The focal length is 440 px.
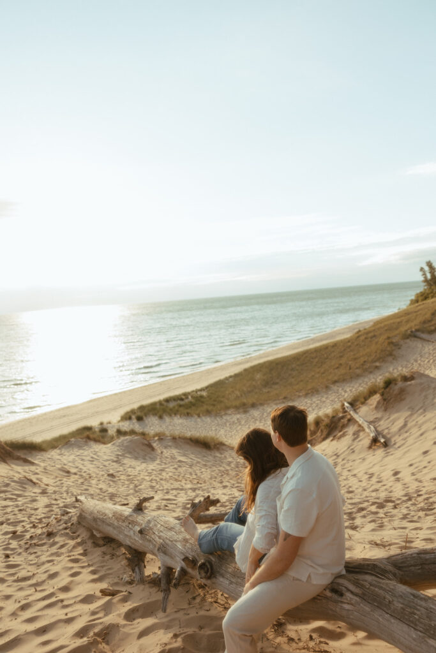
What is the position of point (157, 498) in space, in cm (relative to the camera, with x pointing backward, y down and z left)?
(-990, 386, 135)

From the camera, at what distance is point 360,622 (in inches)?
123

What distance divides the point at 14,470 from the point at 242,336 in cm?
5218

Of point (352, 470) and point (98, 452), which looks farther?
point (98, 452)

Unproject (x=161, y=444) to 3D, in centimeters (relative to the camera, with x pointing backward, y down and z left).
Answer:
(-1655, 444, 213)

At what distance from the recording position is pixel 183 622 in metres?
4.16

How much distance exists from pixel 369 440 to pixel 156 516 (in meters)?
8.84

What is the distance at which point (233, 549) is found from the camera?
4035 millimetres

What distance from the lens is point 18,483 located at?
1005 cm

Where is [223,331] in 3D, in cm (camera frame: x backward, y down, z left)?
(-7362, 80, -96)

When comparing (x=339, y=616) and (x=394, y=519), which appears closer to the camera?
(x=339, y=616)

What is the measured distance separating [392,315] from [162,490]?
35.5 metres

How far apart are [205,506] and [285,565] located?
9.15ft

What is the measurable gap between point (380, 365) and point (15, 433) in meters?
19.5

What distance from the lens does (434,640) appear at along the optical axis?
109 inches

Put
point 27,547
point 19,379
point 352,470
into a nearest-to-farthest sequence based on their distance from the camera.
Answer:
point 27,547
point 352,470
point 19,379

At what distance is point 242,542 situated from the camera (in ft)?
11.4

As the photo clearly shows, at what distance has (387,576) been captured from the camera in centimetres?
342

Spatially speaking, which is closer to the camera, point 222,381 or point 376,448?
point 376,448

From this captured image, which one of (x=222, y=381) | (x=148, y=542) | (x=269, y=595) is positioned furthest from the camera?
(x=222, y=381)

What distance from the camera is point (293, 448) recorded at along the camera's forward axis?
9.77ft

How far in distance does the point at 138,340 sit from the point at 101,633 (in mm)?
69462

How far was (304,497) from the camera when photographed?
2.80 metres
